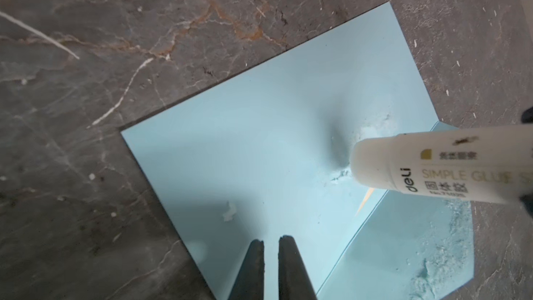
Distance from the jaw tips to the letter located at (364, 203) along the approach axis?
51 mm

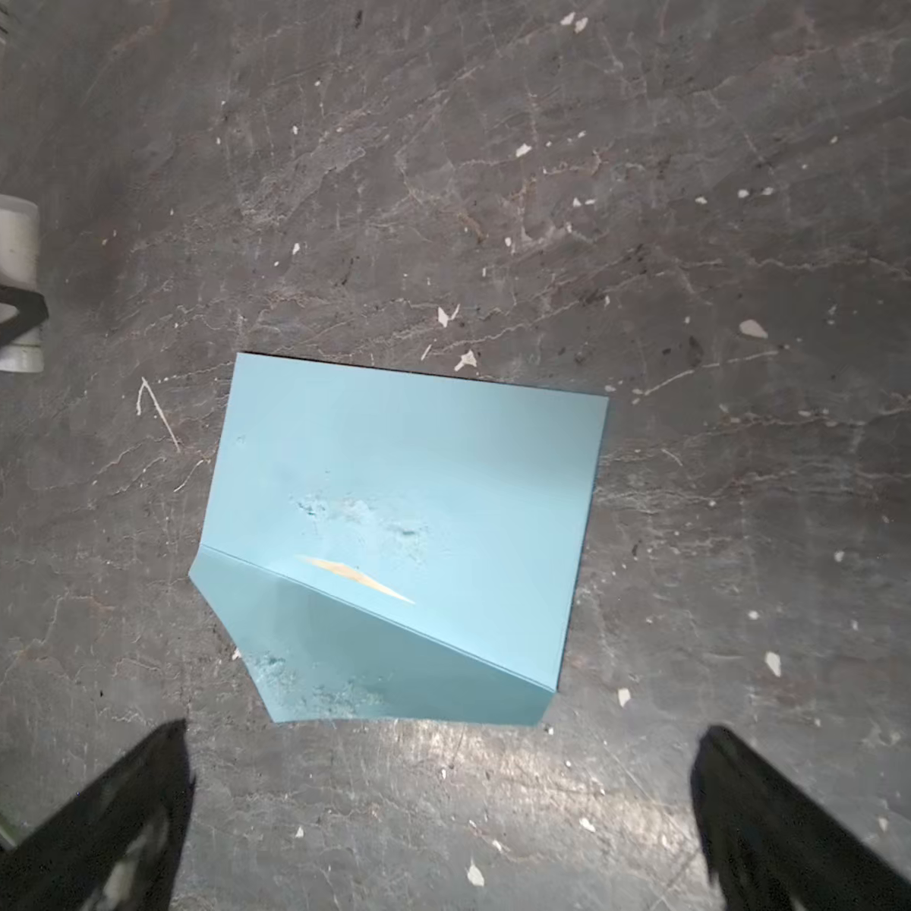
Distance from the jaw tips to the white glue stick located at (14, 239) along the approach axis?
279 mm

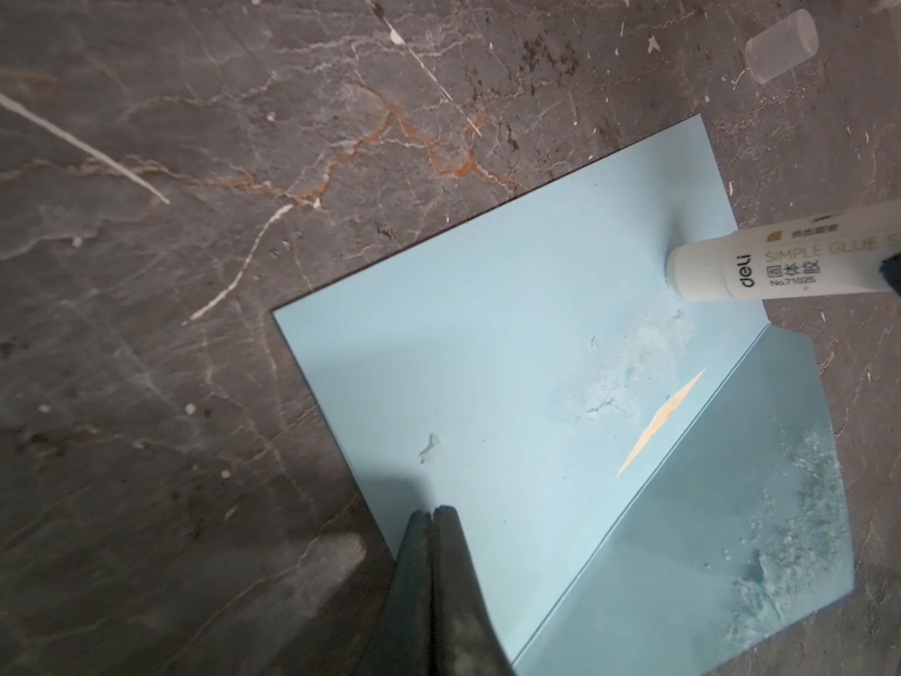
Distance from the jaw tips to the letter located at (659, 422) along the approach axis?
52 mm

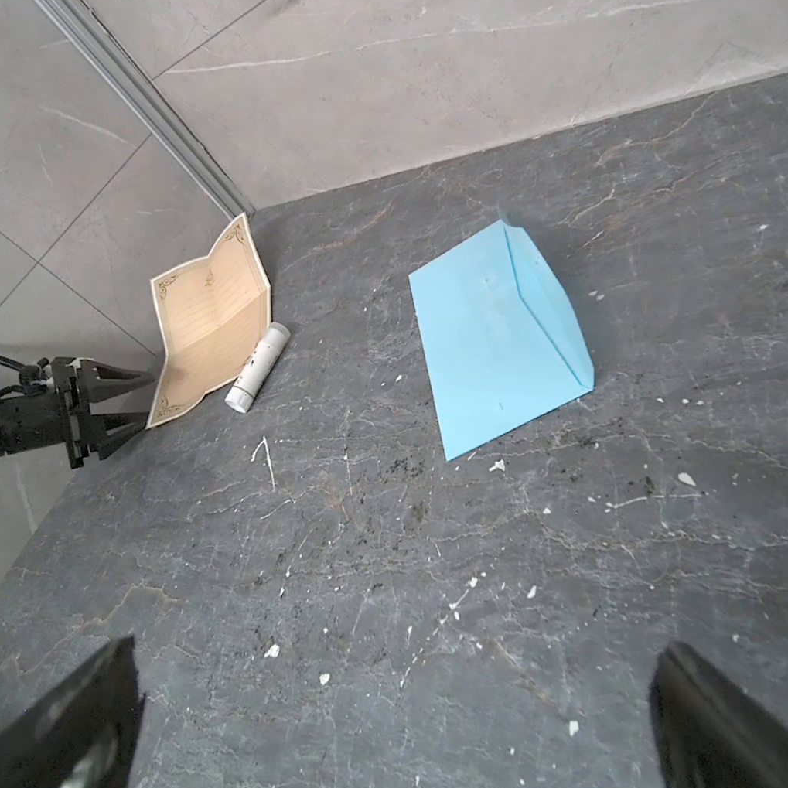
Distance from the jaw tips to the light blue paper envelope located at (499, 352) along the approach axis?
303 mm

